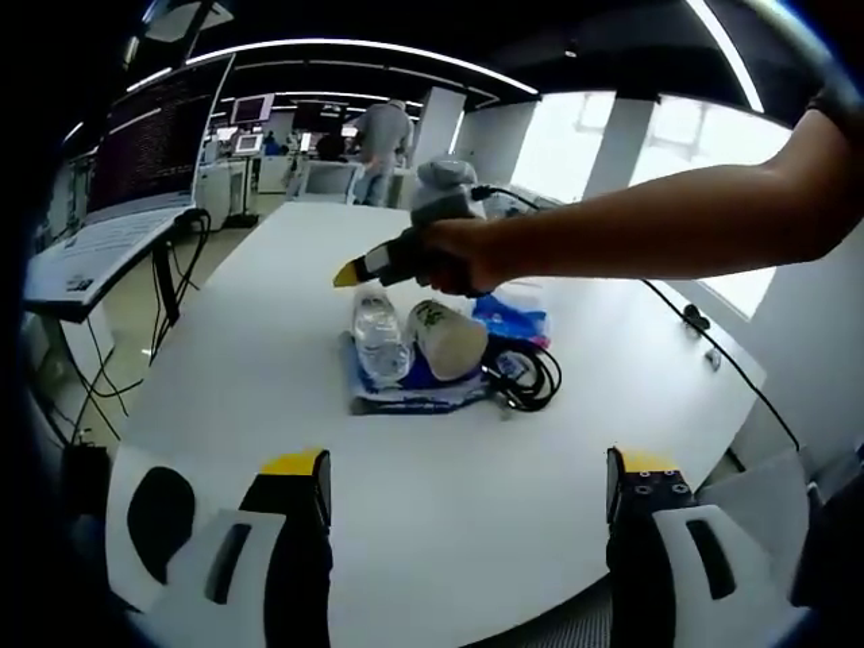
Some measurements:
Measured across, the white paper cup comes to 6.7 centimetres.
The length of the white paper cup is about 9.5 centimetres.
Between the flat blue-and-white sheet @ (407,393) and the white table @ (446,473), the nearer to the camera turns out to be the white table.
From the lens, the blue packet is about 45.0 centimetres away.
